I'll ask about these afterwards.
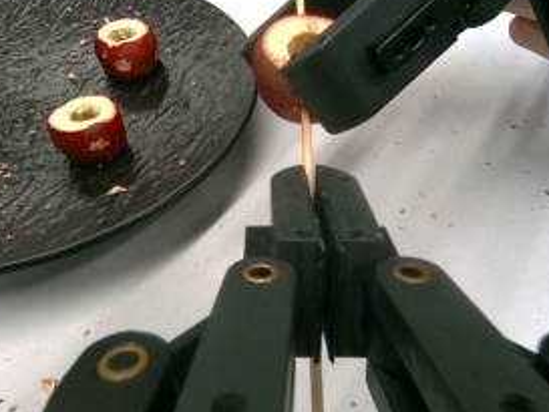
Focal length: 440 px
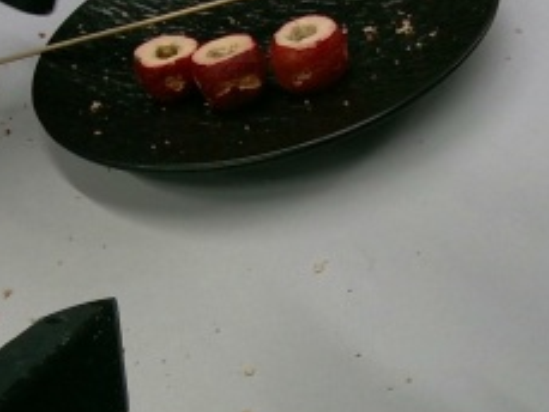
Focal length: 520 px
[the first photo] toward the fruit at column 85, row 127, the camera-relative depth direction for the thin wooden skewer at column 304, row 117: farther
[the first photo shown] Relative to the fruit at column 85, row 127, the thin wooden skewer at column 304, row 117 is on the right in the image.
